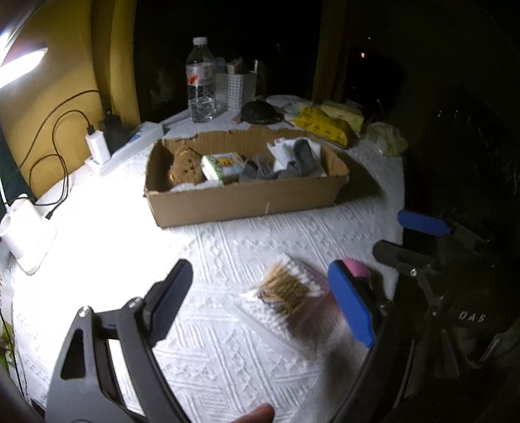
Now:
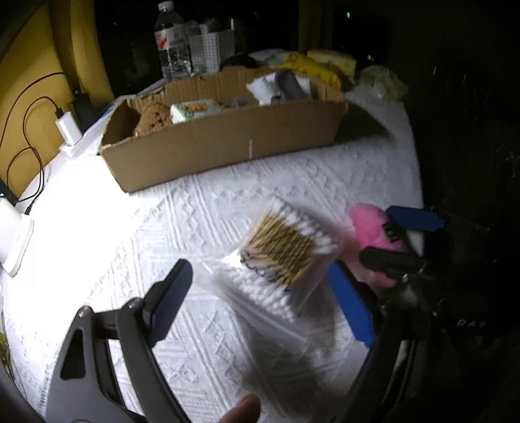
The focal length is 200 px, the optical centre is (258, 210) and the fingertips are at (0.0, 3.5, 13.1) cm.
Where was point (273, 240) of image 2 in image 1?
[281, 285]
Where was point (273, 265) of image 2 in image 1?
[280, 301]
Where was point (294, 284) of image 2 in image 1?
[292, 314]
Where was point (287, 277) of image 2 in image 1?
[289, 310]
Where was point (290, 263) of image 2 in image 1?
[291, 300]
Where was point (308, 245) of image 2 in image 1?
[305, 290]
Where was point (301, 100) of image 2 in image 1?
[312, 174]
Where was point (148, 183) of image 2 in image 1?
[180, 223]
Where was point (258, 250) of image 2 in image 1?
[271, 291]
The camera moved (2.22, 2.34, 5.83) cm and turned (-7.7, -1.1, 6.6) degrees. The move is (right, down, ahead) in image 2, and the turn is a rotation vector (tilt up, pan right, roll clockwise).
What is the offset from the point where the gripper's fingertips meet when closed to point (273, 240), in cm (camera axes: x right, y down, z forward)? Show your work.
Match in image 1: (281, 285)
Lens distortion: too large to triangulate
Depth ≈ 12.8 cm
Right of the camera = (x − centre x) × depth ÷ focal length = (273 − 258) × 12.8 ÷ 200 = 1.0 cm
Down from the camera = (y − centre y) × depth ÷ focal length = (240 − 210) × 12.8 ÷ 200 = 1.9 cm
Offset = (right, down, depth) − fingertips = (1.0, 1.9, 12.8) − (0.0, 3.5, 13.1) = (1.0, -1.6, -0.3) cm
If I closed now, would that point be between the fingertips? maybe
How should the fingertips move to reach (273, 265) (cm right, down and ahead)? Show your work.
Match in image 1: (280, 301)
Lens distortion: too large to triangulate
Depth ≈ 11.8 cm
Right of the camera = (x − centre x) × depth ÷ focal length = (273 − 258) × 11.8 ÷ 200 = 0.9 cm
Down from the camera = (y − centre y) × depth ÷ focal length = (265 − 210) × 11.8 ÷ 200 = 3.2 cm
Offset = (right, down, depth) − fingertips = (0.9, 3.2, 11.8) − (0.0, 3.5, 13.1) = (0.9, -0.3, -1.3) cm
If I closed now, would that point be between the fingertips? yes
